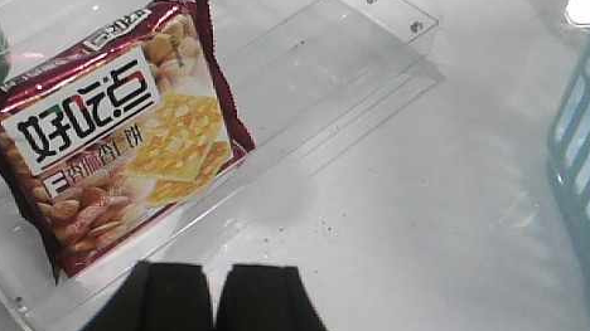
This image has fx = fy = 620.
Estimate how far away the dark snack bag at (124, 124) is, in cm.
34.8
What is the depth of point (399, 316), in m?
0.357
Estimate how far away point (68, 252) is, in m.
0.357
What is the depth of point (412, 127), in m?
0.436
